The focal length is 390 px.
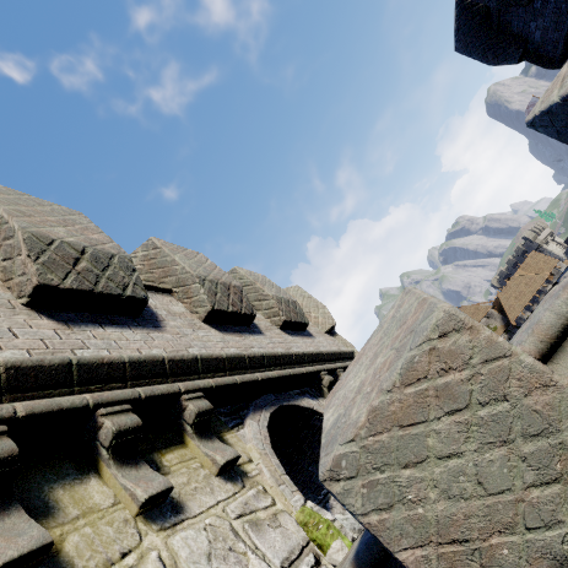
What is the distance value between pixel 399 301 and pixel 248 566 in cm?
255

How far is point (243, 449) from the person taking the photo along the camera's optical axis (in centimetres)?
460

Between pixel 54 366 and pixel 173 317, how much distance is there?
7.92 ft

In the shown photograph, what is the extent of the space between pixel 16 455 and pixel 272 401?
3.79 metres

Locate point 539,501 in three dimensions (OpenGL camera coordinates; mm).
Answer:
(1296, -1105, -1797)

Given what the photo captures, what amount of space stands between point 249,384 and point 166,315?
1.50 metres

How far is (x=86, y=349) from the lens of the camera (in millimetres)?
3859

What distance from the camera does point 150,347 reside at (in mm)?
4552

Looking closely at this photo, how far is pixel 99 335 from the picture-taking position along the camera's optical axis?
420 cm

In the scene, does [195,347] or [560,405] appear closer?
[560,405]

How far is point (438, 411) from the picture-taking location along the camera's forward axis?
209 centimetres

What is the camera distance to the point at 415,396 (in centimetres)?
216

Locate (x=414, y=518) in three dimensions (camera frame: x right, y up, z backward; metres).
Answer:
(0.73, -1.32, -2.06)

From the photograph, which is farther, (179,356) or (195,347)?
(195,347)

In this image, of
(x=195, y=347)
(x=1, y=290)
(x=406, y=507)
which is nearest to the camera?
(x=406, y=507)

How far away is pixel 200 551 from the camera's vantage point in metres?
3.05

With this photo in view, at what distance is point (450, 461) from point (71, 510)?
2610 mm

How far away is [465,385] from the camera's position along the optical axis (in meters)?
2.04

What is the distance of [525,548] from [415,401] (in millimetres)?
889

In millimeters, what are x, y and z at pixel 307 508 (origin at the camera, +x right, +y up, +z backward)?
(260, -2401, -4029)

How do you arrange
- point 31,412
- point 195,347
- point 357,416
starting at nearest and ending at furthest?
point 357,416 < point 31,412 < point 195,347

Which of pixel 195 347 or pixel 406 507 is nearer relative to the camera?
pixel 406 507

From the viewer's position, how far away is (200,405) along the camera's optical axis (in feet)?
14.1
